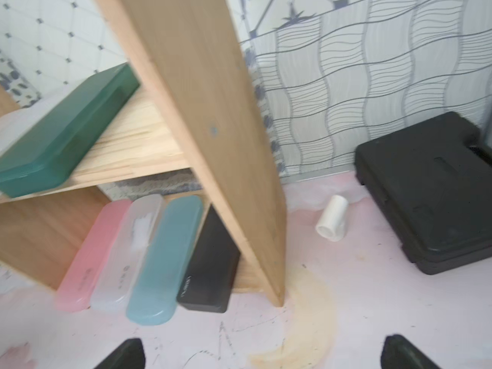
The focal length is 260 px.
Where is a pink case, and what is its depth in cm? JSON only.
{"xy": [75, 291], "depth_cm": 42.0}
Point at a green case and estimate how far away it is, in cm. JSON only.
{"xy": [34, 167], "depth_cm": 21.1}
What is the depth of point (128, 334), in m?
0.439
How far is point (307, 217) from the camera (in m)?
0.483
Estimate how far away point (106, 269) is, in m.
0.432
